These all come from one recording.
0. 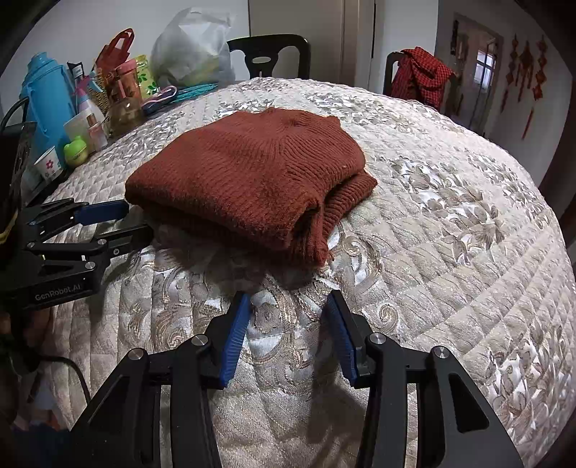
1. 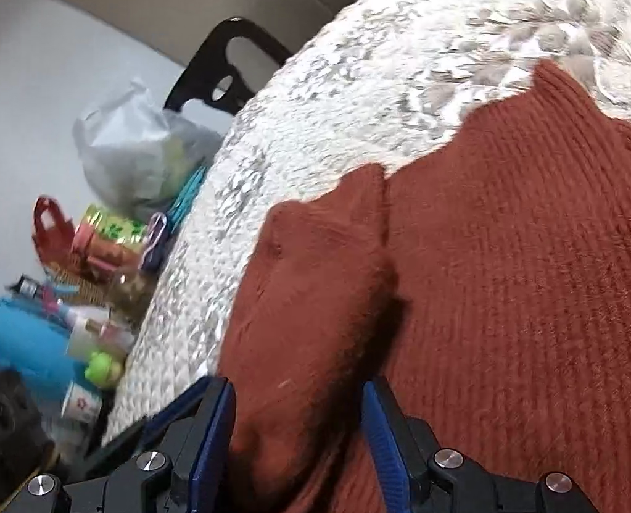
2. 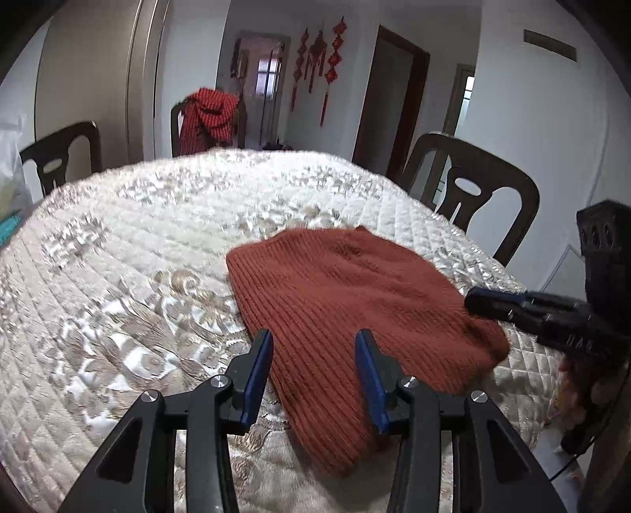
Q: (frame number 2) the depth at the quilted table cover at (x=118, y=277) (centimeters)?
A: 19
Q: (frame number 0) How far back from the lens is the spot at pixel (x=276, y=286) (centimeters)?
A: 13
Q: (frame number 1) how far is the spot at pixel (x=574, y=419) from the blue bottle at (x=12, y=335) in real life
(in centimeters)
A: 79
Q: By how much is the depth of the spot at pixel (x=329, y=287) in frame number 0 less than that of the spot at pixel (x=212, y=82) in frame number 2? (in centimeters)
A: 122
